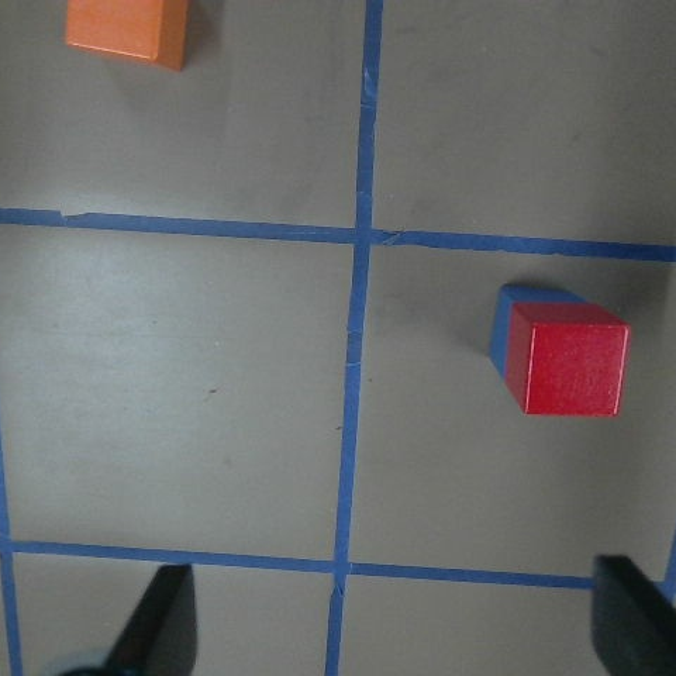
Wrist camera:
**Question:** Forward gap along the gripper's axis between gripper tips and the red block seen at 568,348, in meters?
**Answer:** 0.17 m

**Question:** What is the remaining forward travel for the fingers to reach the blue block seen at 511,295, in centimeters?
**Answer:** 24 cm

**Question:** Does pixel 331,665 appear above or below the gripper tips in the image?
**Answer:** Below

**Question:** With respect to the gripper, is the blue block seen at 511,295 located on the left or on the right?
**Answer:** Right

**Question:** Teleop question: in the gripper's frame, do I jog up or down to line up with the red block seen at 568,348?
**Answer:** Up

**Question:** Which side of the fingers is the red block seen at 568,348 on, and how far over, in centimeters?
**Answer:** 10 cm to the right

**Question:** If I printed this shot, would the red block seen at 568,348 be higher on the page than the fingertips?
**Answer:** Yes

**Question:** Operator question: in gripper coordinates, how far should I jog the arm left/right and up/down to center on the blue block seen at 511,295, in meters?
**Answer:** 0.09 m to the right, then 0.06 m up

